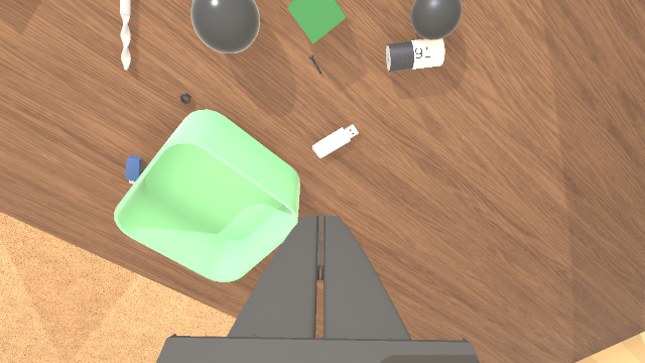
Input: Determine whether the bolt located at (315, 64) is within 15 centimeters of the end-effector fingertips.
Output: No.
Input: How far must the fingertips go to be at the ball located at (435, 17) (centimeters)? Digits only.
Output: 22.1
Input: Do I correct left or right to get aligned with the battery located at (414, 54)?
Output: right
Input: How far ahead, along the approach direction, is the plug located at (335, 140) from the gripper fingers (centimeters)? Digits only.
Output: 22.6
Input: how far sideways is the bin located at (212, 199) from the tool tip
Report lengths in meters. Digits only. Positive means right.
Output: -0.140
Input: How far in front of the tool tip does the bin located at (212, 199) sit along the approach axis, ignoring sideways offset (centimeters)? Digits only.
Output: 23.2
